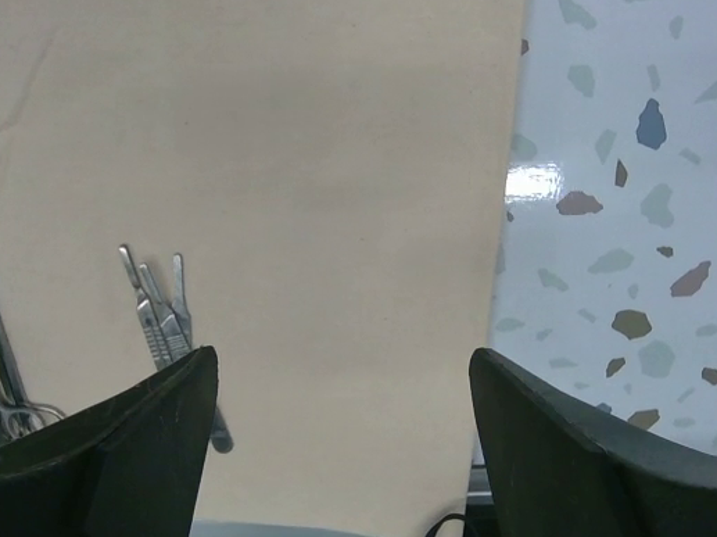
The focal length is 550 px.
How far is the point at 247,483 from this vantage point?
1.070 feet

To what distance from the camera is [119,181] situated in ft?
0.84

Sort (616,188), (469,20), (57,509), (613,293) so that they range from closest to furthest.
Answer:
(57,509) < (469,20) < (616,188) < (613,293)

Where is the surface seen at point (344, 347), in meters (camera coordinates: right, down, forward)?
(-0.007, 0.042, 0.288)

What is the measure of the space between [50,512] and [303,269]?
20.9 cm

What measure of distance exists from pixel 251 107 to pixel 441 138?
0.09 m

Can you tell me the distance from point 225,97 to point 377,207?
8.3 cm

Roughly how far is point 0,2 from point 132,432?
22.6 cm

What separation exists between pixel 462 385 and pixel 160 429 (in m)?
0.22

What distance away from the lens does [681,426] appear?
30.3 centimetres

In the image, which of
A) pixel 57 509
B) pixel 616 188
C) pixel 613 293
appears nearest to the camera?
pixel 57 509

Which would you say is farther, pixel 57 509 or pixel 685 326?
pixel 685 326

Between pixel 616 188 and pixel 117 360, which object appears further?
pixel 117 360

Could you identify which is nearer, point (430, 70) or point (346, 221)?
point (430, 70)

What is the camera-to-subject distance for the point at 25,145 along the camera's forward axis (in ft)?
0.82

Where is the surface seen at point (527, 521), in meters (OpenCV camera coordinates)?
(0.032, 0.048, 0.101)

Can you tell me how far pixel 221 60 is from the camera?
0.23 m

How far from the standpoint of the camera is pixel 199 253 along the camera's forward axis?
0.27m

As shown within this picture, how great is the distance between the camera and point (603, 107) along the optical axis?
0.24m

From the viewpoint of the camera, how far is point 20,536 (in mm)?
58

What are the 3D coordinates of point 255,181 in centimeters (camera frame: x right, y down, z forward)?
(-4.8, -4.0, 25.5)

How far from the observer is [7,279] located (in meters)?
0.28

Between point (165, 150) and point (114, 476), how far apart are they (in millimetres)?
196
